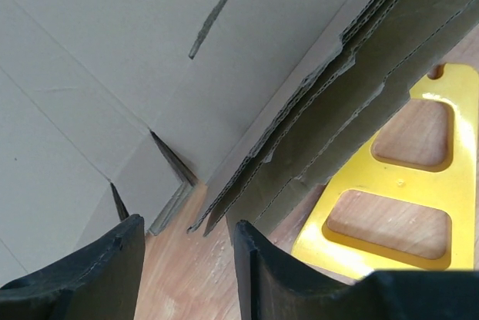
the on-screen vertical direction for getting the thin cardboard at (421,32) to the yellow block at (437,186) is down
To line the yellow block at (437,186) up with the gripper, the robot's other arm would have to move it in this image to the left.
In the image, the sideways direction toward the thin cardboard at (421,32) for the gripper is right.
